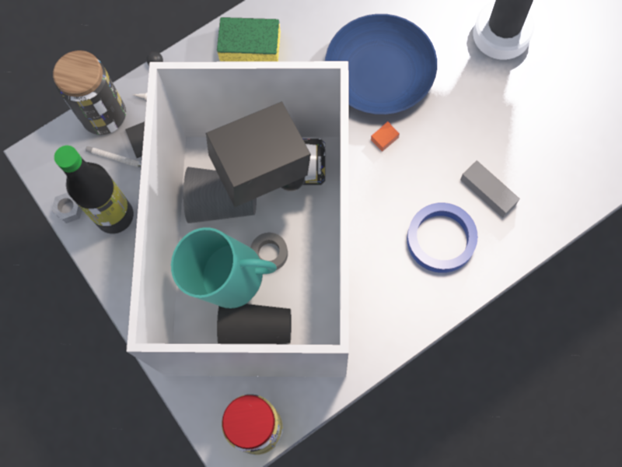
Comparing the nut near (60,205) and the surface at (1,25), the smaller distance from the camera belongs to the nut near (60,205).
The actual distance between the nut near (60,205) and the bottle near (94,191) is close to 17 cm.
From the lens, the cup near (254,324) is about 110 cm away.
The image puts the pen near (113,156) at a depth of 125 cm.
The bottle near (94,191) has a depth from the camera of 107 cm.
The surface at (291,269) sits 119 cm from the camera.
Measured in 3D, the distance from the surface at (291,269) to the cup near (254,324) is 12 cm.
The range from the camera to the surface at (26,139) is 127 cm.
